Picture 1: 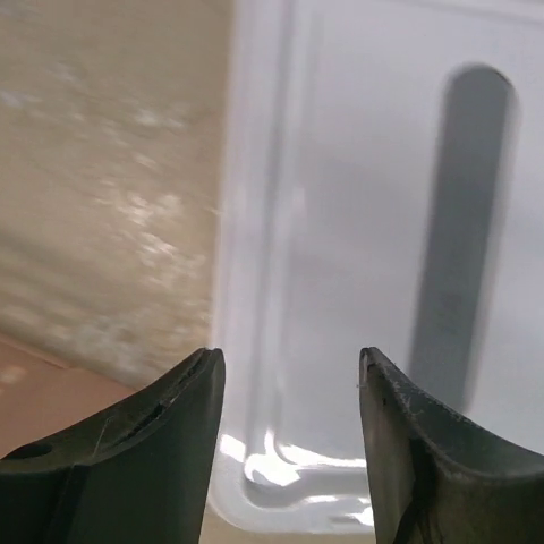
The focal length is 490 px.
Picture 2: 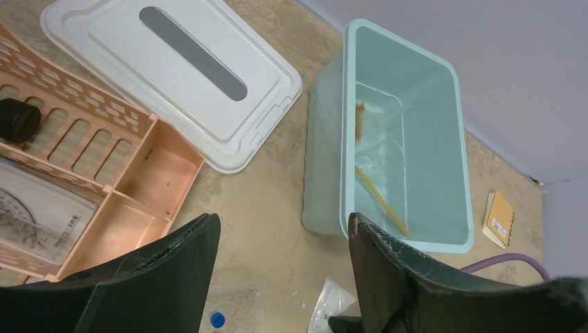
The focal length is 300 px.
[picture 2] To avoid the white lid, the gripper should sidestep right.
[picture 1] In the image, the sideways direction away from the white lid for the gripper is left.
